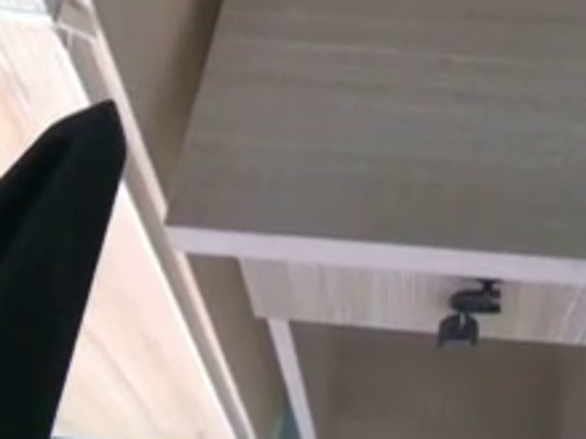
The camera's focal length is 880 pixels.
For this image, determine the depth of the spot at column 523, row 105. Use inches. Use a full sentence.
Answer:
In camera coordinates, the spot at column 523, row 105 has a depth of 19 inches.
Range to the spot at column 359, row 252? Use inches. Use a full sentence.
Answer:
The camera depth at the spot at column 359, row 252 is 18 inches.
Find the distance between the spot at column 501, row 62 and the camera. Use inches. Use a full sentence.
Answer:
In camera coordinates, the spot at column 501, row 62 has a depth of 20 inches.
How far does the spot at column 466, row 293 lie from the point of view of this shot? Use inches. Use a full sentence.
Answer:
The spot at column 466, row 293 lies at roughly 19 inches from the camera.
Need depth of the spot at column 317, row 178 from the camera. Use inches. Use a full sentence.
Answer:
Measured from the camera, the spot at column 317, row 178 is 19 inches away.
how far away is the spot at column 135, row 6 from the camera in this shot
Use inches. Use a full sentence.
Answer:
The camera depth at the spot at column 135, row 6 is 18 inches.
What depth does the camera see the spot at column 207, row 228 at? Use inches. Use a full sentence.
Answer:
Measured from the camera, the spot at column 207, row 228 is 18 inches away.
